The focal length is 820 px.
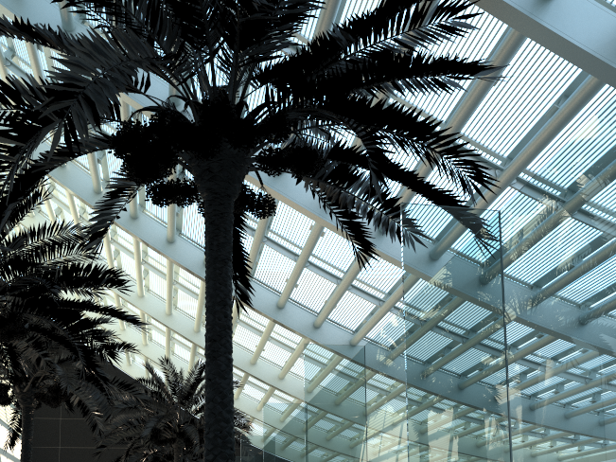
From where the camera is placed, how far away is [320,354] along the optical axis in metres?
6.66

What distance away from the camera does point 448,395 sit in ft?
12.3

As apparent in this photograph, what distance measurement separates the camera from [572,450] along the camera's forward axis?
3.14 metres

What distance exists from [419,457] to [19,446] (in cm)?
3195

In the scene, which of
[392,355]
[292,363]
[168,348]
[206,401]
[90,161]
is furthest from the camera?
[168,348]

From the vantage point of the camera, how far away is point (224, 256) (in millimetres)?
7387

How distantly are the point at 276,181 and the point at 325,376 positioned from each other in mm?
7540

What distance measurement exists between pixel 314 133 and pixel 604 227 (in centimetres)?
630

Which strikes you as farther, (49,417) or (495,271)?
(49,417)

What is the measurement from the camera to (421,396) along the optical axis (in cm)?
374

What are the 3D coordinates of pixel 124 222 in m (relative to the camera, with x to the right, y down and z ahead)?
(-4.13, -0.12, 19.57)

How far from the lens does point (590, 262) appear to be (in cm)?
317

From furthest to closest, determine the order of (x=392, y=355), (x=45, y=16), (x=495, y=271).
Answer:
(x=45, y=16), (x=392, y=355), (x=495, y=271)

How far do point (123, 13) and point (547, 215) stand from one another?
173 inches

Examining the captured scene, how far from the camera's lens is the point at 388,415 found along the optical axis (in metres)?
5.88

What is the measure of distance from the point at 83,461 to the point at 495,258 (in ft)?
112

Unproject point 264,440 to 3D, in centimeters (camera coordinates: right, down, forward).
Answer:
(-51, 233, 912)

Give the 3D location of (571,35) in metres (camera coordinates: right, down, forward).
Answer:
(2.49, -1.81, 8.21)

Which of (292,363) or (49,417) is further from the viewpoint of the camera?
(49,417)

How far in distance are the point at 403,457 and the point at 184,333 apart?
66.1 ft

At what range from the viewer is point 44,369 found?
636 inches

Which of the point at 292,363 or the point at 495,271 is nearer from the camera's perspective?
the point at 495,271

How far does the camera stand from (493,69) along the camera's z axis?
6.52 meters
